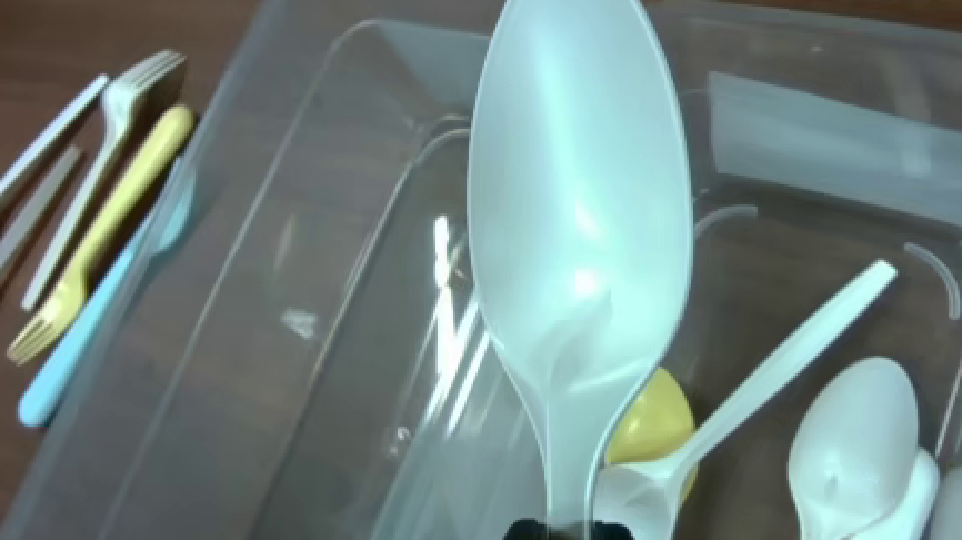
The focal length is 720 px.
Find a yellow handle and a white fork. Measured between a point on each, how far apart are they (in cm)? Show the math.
Yellow handle: at (167, 136), depth ≈ 39.1 cm
White fork: at (147, 85), depth ≈ 40.3 cm
Offset across the image ≈ 3.6 cm
Depth offset = 40.3 - 39.1 = 1.2 cm
Total distance = √(offset across the image² + depth offset²) = √(3.6² + 1.2²) = 3.8 cm
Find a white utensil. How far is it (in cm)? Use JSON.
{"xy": [854, 445], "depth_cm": 23.9}
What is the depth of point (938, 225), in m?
0.250
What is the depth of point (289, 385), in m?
0.327
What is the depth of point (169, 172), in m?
0.391
